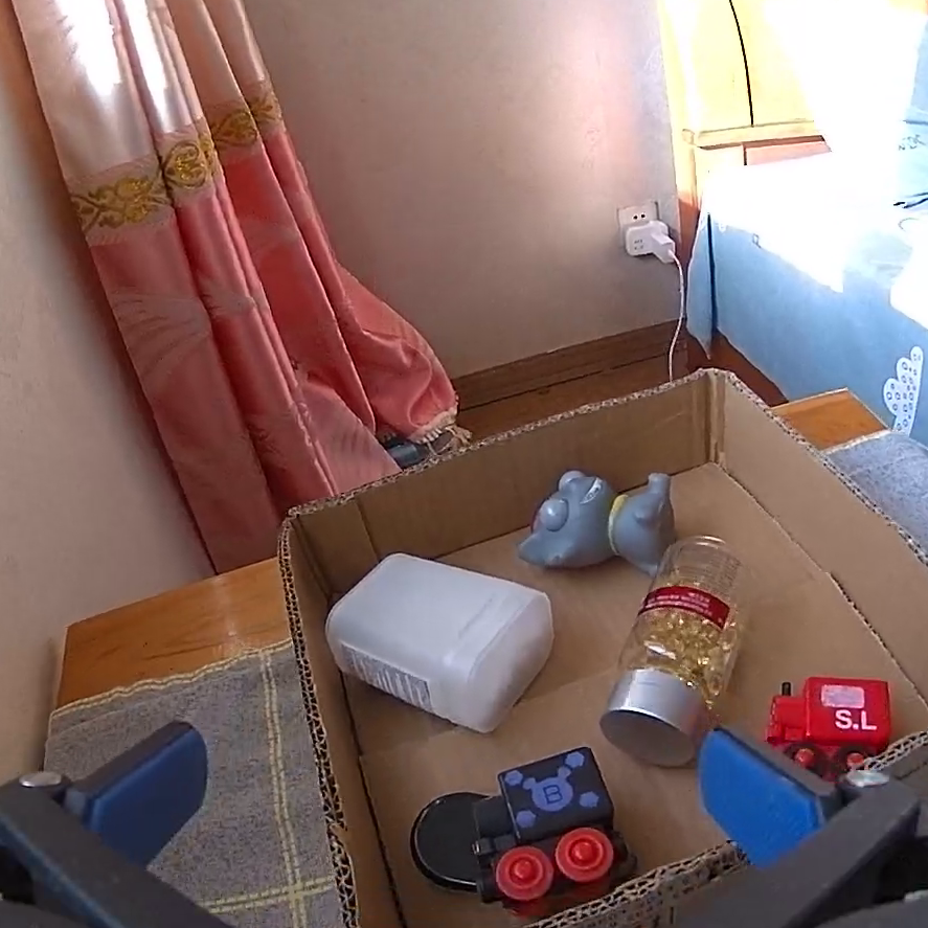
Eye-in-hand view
For an observer opposite the camera and looking at it, does the white charger appear to the left of the white plastic bottle at (443, 656)?
[A] yes [B] no
=> A
If the camera photo were rotated 180 degrees, which side of the red toy train at (830, 719) would the grey toy animal appear on: right or left?
[A] left [B] right
=> B
Which direction, left or right as seen by the camera, moves the red toy train at (830, 719) horizontally farther from the white plastic bottle at (443, 656)?
[A] right [B] left
=> A
Does dragging the white charger leftward take it away from the middle of the image?
[A] no [B] yes
=> A
If the camera focused exactly on the white charger, would the white plastic bottle at (443, 656) be blurred because it lies behind the focus or in front of the focus?
[A] in front of the focus [B] behind the focus
=> A
If an ultrasonic sensor beside the lens pinged both, which echo would return first: the white charger or the red toy train at (830, 719)?
[A] the white charger [B] the red toy train
=> B
